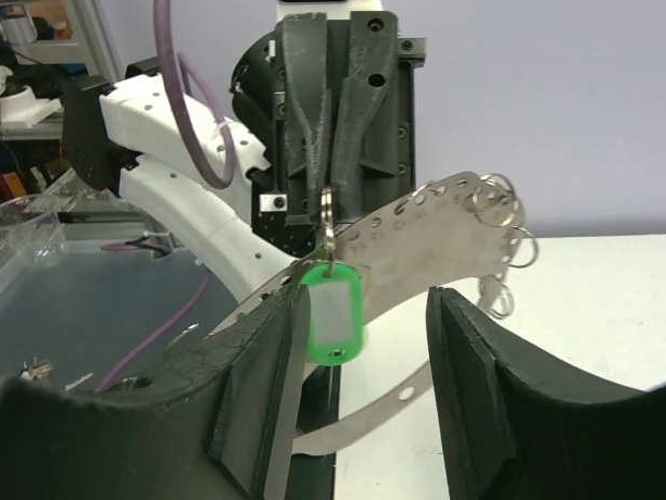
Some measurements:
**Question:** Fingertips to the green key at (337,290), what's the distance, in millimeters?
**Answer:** 10

